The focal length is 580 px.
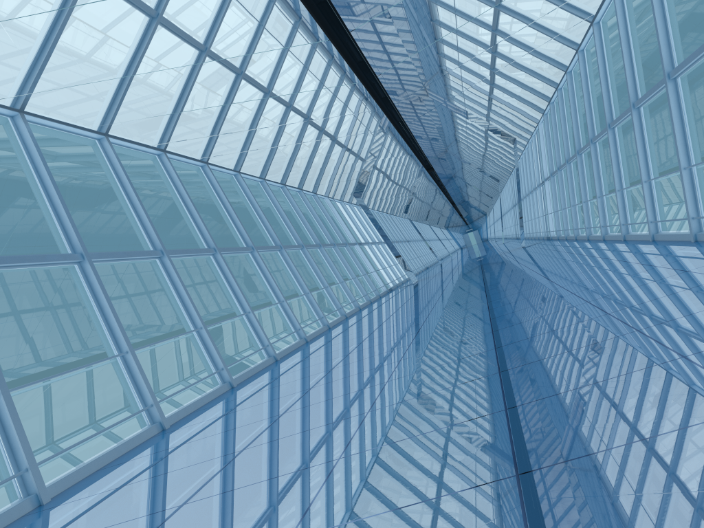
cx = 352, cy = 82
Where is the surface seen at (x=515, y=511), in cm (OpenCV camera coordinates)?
(58, 153, 207)

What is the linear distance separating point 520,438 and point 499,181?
4181 centimetres

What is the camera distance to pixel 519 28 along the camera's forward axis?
1035 centimetres

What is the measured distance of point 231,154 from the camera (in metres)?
13.2

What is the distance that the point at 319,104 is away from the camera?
9712mm

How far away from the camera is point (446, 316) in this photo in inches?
342

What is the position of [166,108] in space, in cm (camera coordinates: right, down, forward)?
(-285, 40, 894)

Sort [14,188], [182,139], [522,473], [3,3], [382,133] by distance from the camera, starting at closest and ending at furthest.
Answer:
[522,473], [3,3], [182,139], [382,133], [14,188]

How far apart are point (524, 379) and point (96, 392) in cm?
4058

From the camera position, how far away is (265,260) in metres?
29.8

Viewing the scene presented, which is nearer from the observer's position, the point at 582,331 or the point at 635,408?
the point at 635,408

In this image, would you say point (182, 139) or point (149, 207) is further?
point (149, 207)

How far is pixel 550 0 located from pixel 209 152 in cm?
761

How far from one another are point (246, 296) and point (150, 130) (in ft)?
71.5

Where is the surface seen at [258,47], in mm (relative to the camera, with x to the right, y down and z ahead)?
(-1091, -416, 6819)

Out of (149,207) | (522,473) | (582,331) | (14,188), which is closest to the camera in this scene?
(522,473)

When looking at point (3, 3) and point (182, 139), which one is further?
point (182, 139)

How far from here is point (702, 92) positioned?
27428 mm

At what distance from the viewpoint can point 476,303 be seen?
9119mm

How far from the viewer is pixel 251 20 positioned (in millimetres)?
6064

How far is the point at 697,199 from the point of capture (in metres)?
7.95

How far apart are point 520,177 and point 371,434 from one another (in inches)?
860

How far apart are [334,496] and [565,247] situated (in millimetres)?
14180
